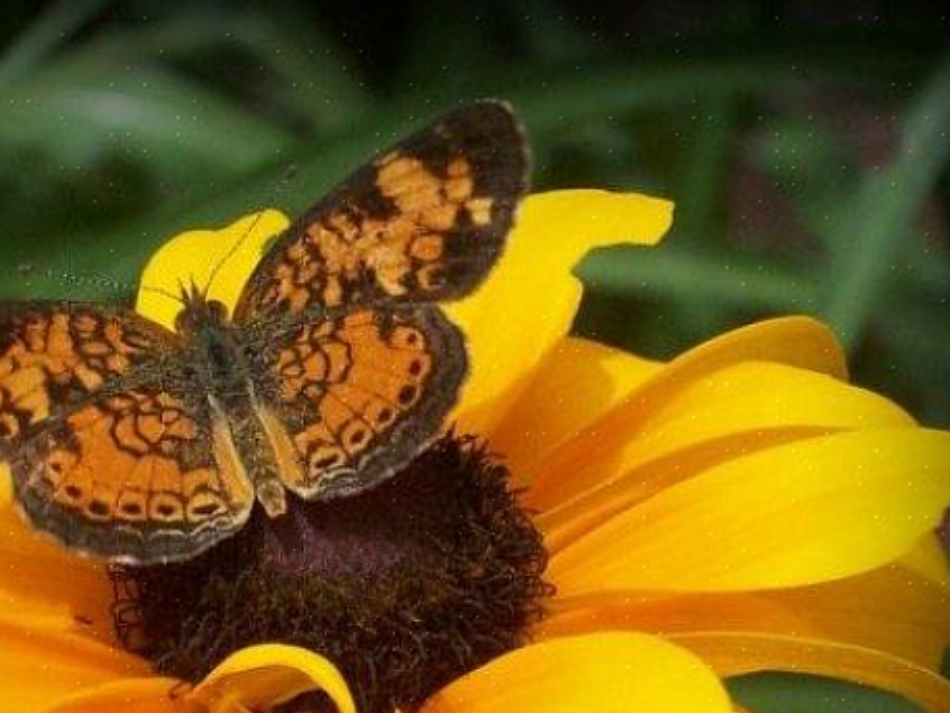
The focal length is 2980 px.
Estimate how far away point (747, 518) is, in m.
0.147
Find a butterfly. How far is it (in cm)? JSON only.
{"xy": [219, 375], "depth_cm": 14.5}
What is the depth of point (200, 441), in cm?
14.4
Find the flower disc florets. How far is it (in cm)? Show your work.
Pixel: (358, 583)
Edge pixels: (121, 624), (541, 549)
Size in pixels = sqrt((541 - 121)^2 + (624 - 549)^2) = 427 px
Actual size: about 2.1 cm
Distance from the camera = focal length * actual size / size in pixels = 2980 * 2.1 / 427 = 14.7 cm
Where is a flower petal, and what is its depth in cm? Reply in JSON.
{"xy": [784, 516], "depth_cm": 14.5}
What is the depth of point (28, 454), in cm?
14.3
